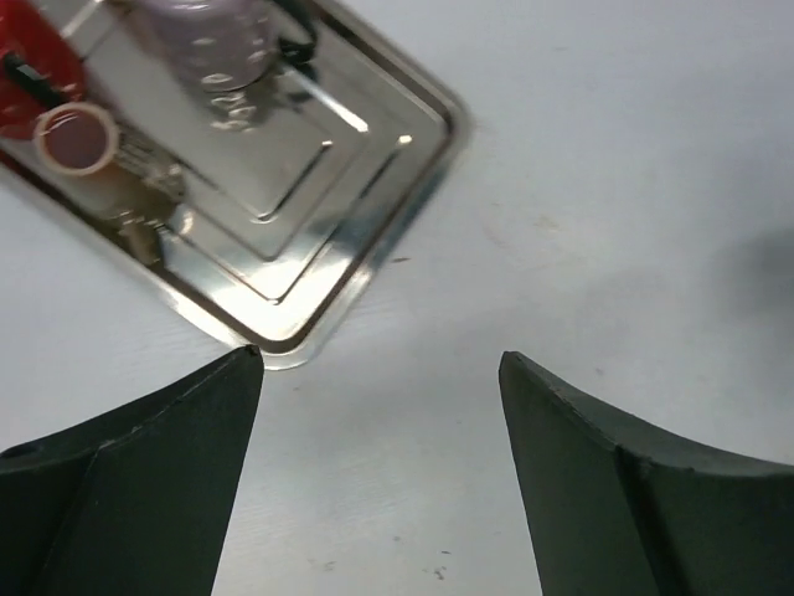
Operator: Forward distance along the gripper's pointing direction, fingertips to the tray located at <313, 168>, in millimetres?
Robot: ~232 millimetres.
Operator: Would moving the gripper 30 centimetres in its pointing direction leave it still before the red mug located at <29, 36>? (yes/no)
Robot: No.
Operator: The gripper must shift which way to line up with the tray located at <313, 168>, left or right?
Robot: Left.
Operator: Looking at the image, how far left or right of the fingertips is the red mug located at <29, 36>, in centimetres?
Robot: Left by 22 centimetres.
